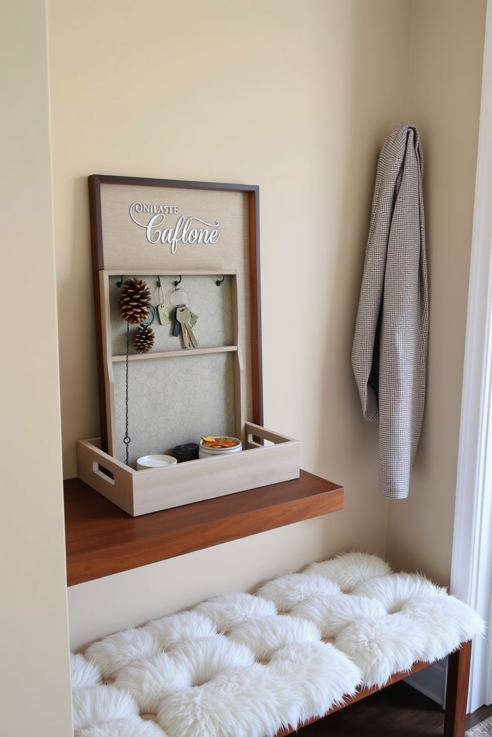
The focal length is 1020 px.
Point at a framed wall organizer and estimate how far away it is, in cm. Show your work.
Pixel: (178, 342)
Edge pixels: (169, 181), (187, 502)
Apparent span = √((187 - 169)² + (502 - 181)²) = 322 px
True span ≈ 60.6 cm
Depth = focal length × true span / apparent span = 1020 × 60.6 / 322 = 192.0 cm
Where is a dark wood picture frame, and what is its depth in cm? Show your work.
Pixel: (252, 273)
Edge pixels: (139, 178), (257, 424)
Apparent span = √((257 - 139)² + (424 - 178)²) = 273 px
True span ≈ 52.5 cm
Depth = focal length × true span / apparent span = 1020 × 52.5 / 273 = 196.2 cm
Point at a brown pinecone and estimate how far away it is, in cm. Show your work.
Pixel: (135, 301)
Edge pixels: (135, 279), (135, 324)
Apparent span = 324 - 279 = 45 px
True span ≈ 8.3 cm
Depth = focal length × true span / apparent span = 1020 × 8.3 / 45 = 188.1 cm
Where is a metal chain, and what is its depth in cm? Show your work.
Pixel: (126, 404)
Edge pixels: (126, 464), (128, 323)
Apparent span = √((128 - 126)² + (464 - 323)²) = 141 px
True span ≈ 26.2 cm
Depth = focal length × true span / apparent span = 1020 × 26.2 / 141 = 189.5 cm
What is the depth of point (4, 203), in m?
1.32
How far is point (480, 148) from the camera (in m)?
2.05
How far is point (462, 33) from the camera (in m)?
2.10
